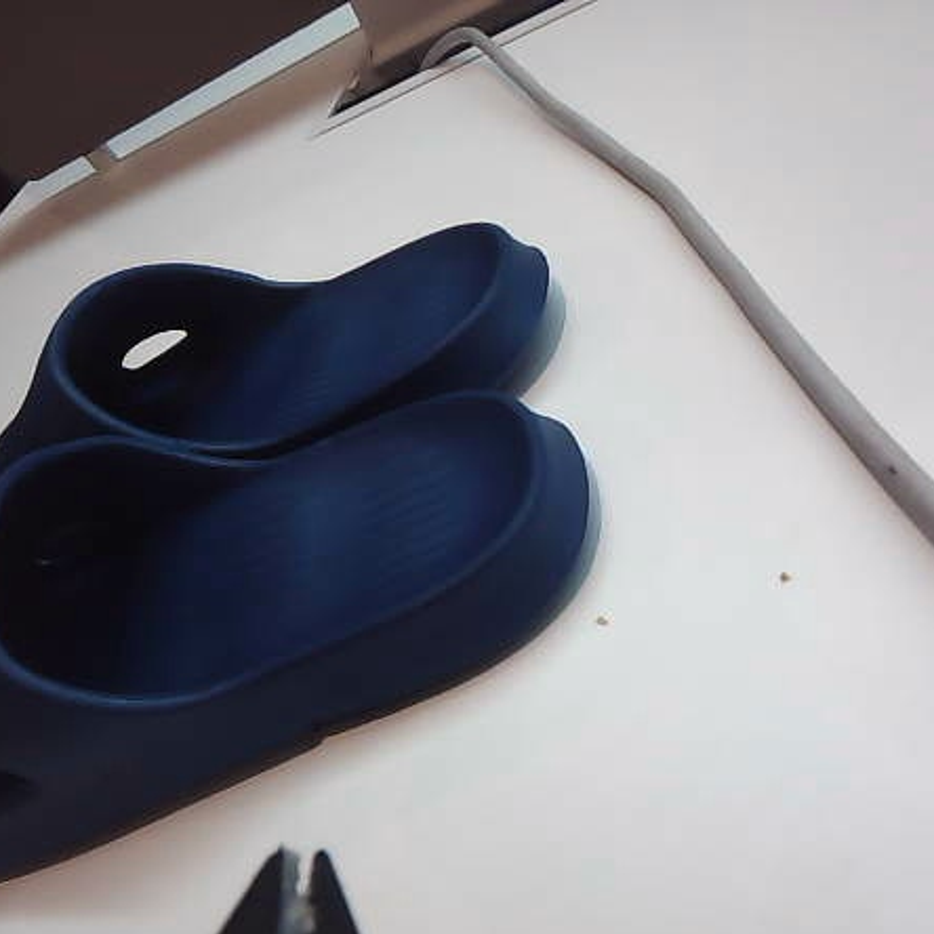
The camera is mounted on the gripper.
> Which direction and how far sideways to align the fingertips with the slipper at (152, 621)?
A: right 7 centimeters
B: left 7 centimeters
B
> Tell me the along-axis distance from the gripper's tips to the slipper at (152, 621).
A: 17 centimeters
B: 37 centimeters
A
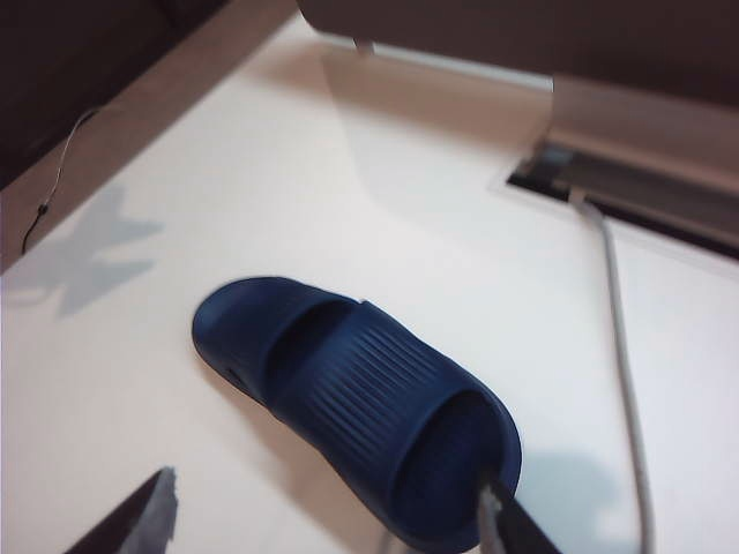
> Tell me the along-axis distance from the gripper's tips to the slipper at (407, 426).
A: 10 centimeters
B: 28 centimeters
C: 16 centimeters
C
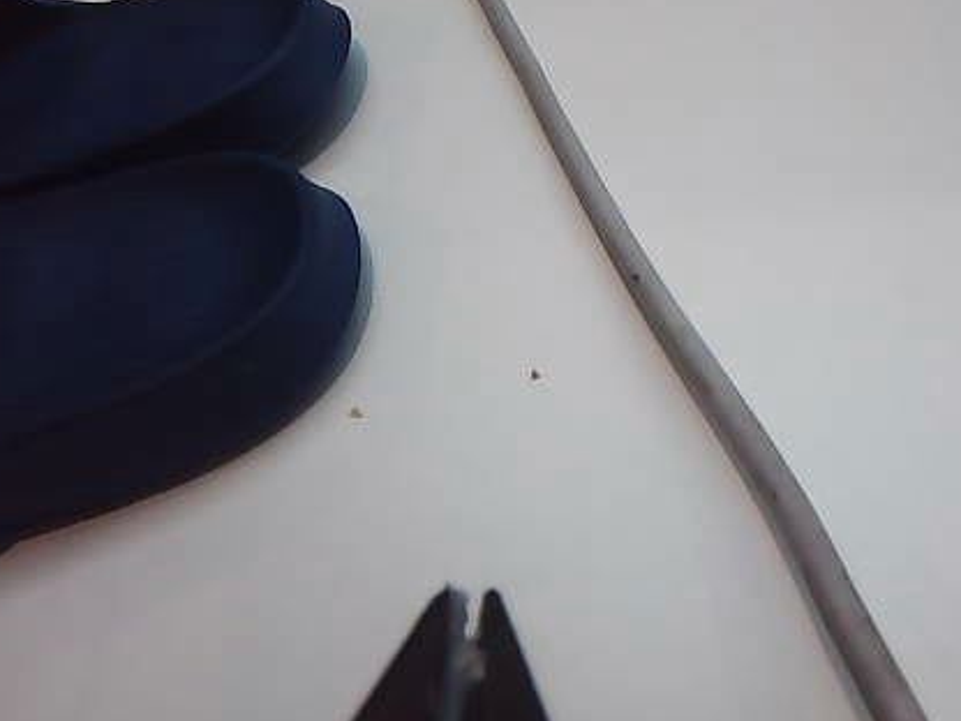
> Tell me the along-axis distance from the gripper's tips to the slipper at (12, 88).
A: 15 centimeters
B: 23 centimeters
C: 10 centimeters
B
